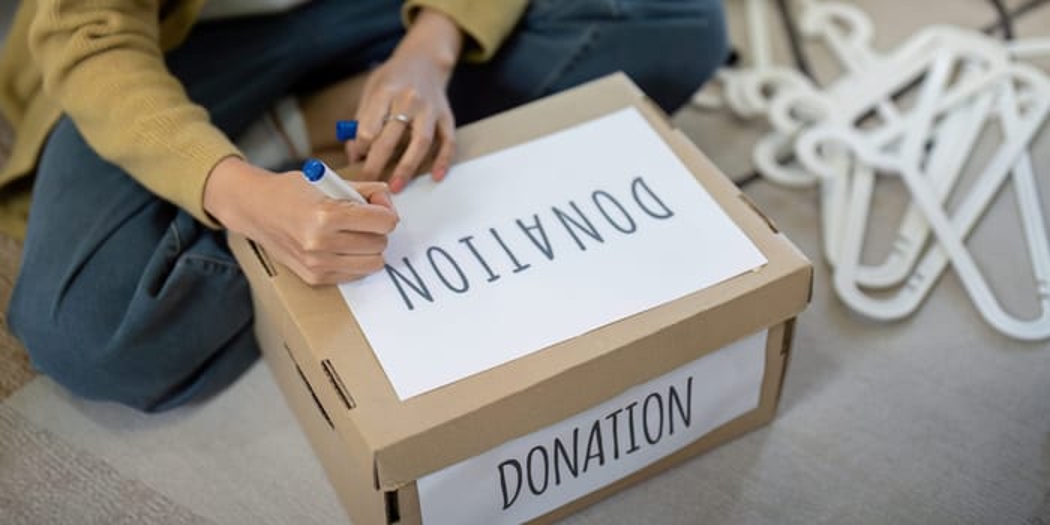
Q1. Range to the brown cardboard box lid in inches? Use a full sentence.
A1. The camera depth at the brown cardboard box lid is 46 inches.

